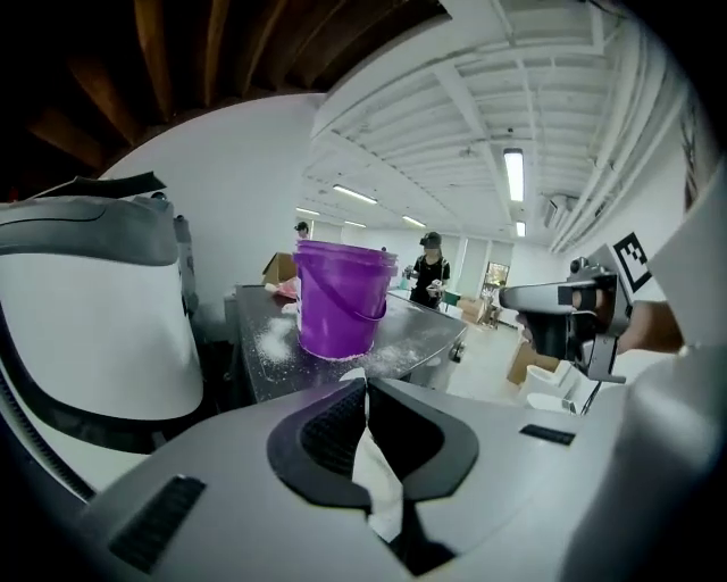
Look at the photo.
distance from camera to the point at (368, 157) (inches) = 92
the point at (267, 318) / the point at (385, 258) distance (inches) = 11
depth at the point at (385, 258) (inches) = 9
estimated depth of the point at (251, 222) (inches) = 46
